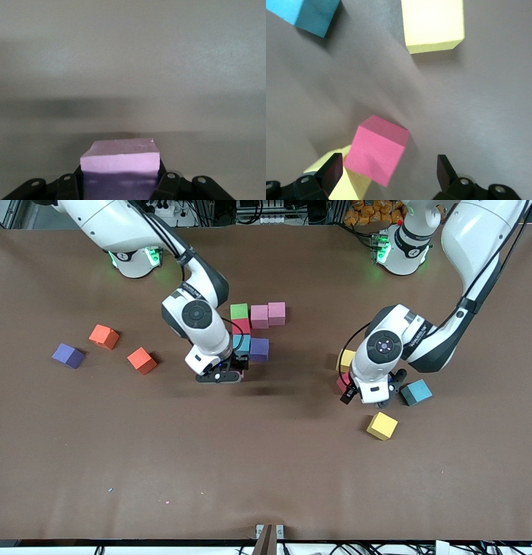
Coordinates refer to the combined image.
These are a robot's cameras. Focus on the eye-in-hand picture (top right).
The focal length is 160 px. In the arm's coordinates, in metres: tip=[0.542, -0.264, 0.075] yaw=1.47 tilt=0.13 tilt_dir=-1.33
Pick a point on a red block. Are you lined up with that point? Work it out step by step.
Red block: at (376, 148)
Going straight down, the gripper lands at: (393, 152)
Offset right in the picture ≈ -0.020 m
Offset up in the picture ≈ 0.004 m
Picture right, in the arm's axes = (cos(yaw), sin(yaw)) = (cos(1.47), sin(1.47)) = (0.101, 0.995)
Picture up, in the arm's axes = (-sin(yaw), cos(yaw)) = (-0.995, 0.101)
Move = offset right * picture right + offset up * picture up = -0.020 * (0.101, 0.995) + 0.004 * (-0.995, 0.101) = (-0.006, -0.019) m
Goal = tip + move = (0.542, -0.264) + (-0.006, -0.019) = (0.536, -0.283) m
Distance to move = sqrt((-0.006)^2 + (-0.019)^2) = 0.01992 m
Lined up (within 0.02 m)? 0.01992 < 0.02, so yes
